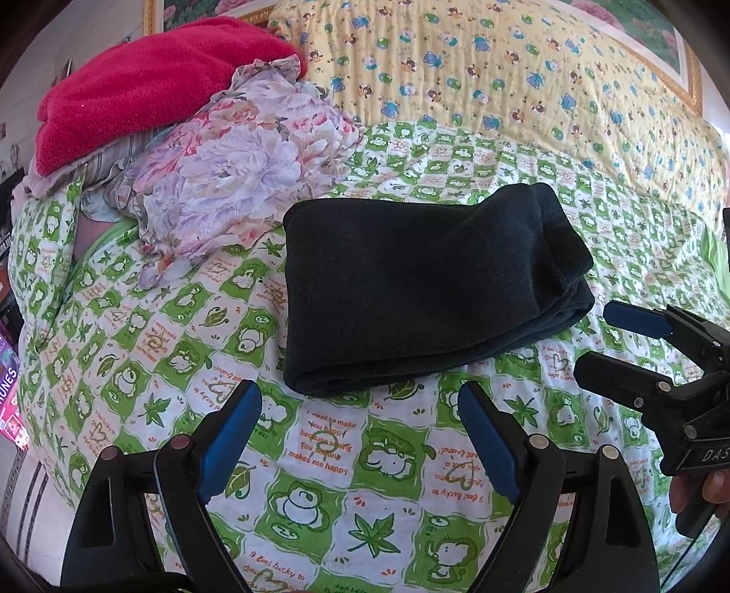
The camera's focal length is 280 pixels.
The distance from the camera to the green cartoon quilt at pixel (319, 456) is 5.4 in.
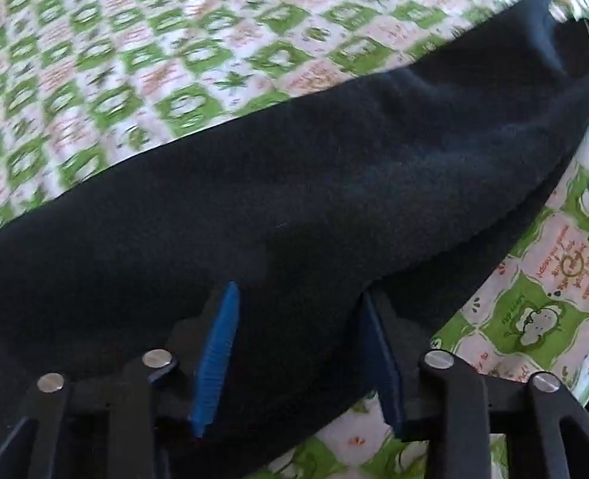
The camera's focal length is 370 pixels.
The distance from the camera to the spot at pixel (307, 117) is 6.9 in.
